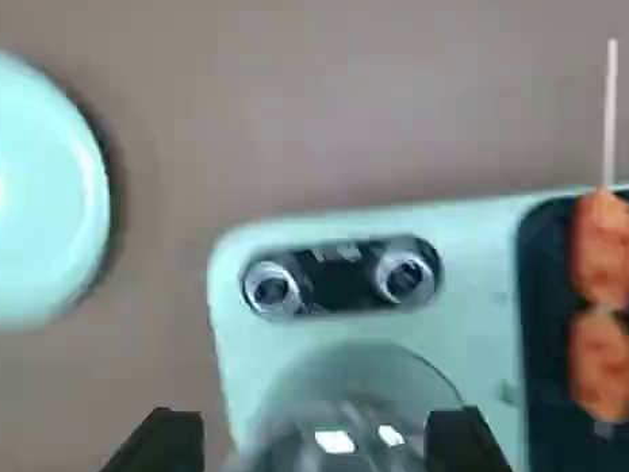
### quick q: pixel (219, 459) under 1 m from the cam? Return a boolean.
true

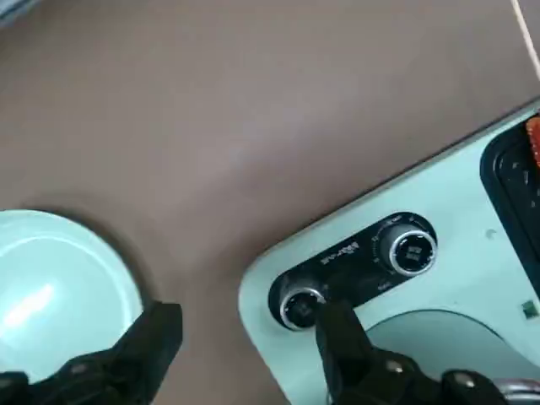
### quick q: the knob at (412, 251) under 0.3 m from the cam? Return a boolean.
true

